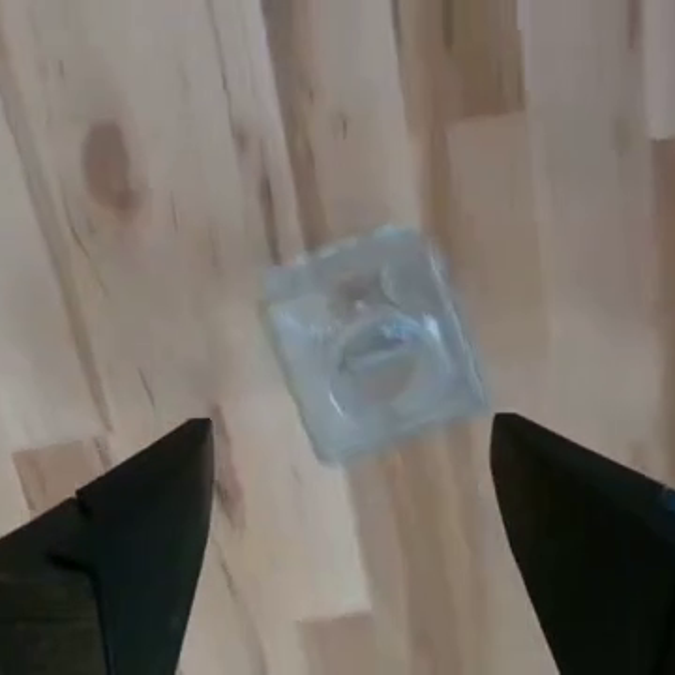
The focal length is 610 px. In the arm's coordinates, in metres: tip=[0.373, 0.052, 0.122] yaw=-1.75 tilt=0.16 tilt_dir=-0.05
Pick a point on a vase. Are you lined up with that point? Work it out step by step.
Vase: at (374, 342)
Going straight down, the gripper lands at: (330, 320)
Error right in the image ~ 0.017 m
Error up in the image ~ -0.008 m
Image right, in the arm's axes = (cos(yaw), sin(yaw)) = (cos(-1.75), sin(-1.75)) = (-0.178, -0.984)
Image up, in the arm's axes = (-sin(yaw), cos(yaw)) = (0.984, -0.178)
Move = error right * image right + error up * image up = 0.017 * (-0.178, -0.984) + (-0.008) * (0.984, -0.178) = (-0.011, -0.015) m
New position = tip + move = (0.373, 0.052) + (-0.011, -0.015) = (0.362, 0.037) m
Length of the move = sqrt((-0.011)**2 + (-0.015)**2) = 0.019 m
Lined up (within 0.02 m)? 0.019 < 0.02, so yes
